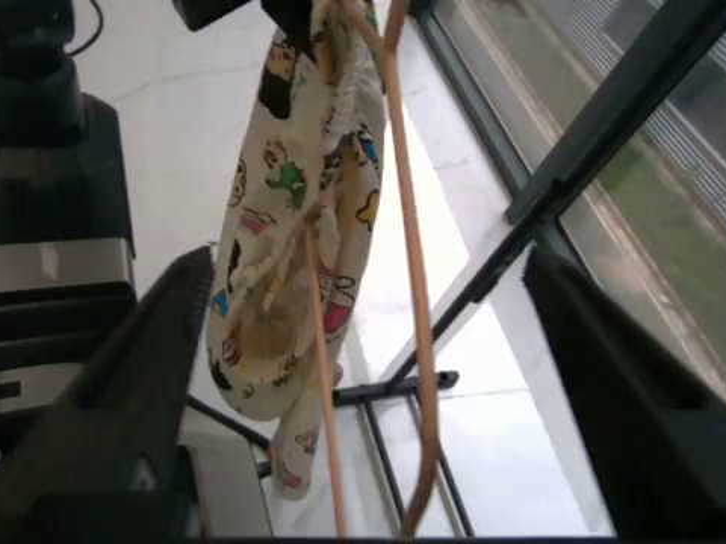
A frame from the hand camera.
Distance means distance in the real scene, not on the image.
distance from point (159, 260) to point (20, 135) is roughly 1047 millimeters
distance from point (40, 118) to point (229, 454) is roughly 543 millimeters
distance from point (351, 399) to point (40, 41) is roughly 1160 millimeters
